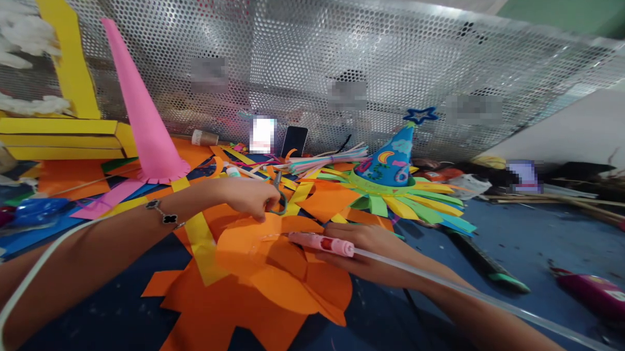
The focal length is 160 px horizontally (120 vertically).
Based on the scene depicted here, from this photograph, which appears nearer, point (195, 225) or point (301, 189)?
point (195, 225)

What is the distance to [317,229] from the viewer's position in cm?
32.0

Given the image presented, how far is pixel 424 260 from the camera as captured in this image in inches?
10.03

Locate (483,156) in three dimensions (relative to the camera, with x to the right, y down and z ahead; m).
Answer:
(0.598, -0.096, 0.739)

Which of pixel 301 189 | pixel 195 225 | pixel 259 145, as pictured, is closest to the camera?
pixel 195 225

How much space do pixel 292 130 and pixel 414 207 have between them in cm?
41.1

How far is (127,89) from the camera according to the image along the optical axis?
19.0cm

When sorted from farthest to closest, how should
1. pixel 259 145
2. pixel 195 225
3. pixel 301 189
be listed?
pixel 259 145 > pixel 301 189 > pixel 195 225

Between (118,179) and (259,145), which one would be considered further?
(259,145)

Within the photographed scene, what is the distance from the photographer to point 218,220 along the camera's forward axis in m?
0.278

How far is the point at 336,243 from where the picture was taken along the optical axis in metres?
0.227

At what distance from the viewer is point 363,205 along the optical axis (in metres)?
0.434

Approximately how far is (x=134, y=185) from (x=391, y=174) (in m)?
0.585

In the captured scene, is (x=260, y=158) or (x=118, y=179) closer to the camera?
(x=118, y=179)

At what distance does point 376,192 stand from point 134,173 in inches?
23.12

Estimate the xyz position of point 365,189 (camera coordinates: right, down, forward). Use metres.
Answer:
(0.126, 0.045, 0.448)

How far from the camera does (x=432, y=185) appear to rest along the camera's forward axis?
1.728 feet

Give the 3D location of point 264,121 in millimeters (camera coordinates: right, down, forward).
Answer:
(-152, -229, 483)

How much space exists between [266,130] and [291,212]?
34.0cm

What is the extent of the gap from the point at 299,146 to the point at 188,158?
0.347m

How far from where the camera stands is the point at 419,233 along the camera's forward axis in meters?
0.428

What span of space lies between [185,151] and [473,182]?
863 mm

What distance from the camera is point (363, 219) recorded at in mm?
405
